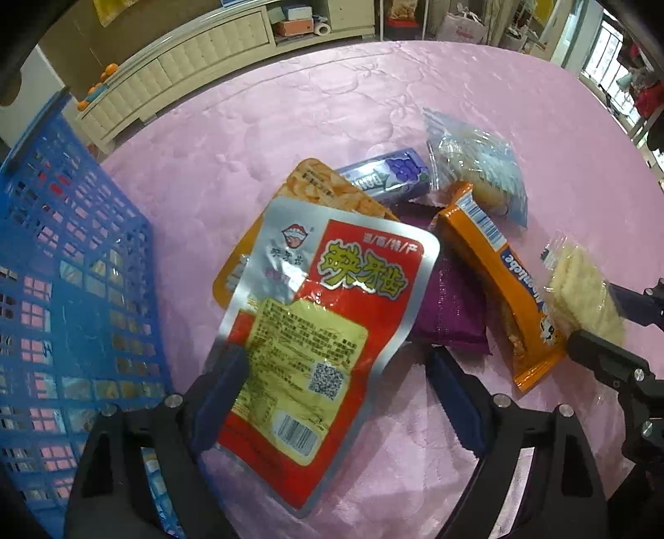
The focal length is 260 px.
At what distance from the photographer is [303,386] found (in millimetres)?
89

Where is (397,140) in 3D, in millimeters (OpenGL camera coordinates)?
(38, 86, -140)

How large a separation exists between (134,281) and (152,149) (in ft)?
0.488

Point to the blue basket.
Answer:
(62, 290)

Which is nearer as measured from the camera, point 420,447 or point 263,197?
point 420,447

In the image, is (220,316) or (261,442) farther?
(220,316)

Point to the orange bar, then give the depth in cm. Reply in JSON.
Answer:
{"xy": [498, 282], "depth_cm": 8.9}

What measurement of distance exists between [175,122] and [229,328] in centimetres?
21.9

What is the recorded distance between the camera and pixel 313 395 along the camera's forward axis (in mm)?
88

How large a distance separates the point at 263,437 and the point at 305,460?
20mm

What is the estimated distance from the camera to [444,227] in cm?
9.9

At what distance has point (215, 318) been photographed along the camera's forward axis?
4.51 inches

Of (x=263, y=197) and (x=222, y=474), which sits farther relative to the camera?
(x=263, y=197)

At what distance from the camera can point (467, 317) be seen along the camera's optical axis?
0.318 ft

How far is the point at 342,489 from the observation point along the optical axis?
0.085m

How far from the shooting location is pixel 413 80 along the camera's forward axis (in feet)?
0.536

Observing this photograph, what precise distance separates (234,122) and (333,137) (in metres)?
0.086

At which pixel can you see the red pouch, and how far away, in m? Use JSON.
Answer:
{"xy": [320, 331], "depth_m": 0.091}

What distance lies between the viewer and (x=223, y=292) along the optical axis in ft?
0.370

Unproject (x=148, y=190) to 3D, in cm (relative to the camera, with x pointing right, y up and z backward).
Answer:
(-14.6, 6.8, -14.9)
